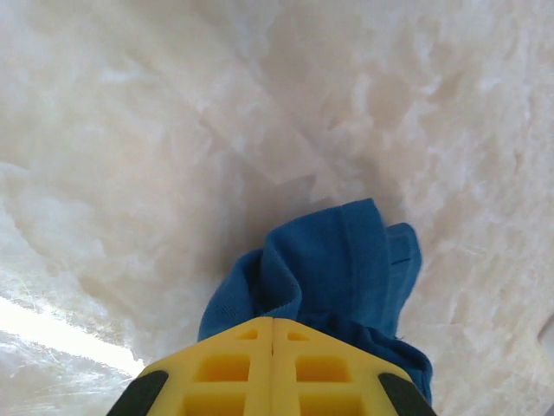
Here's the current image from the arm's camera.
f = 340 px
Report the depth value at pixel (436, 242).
around 296mm
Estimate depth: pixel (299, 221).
around 211mm
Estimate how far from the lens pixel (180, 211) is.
around 182mm
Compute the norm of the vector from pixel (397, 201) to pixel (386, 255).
around 56mm
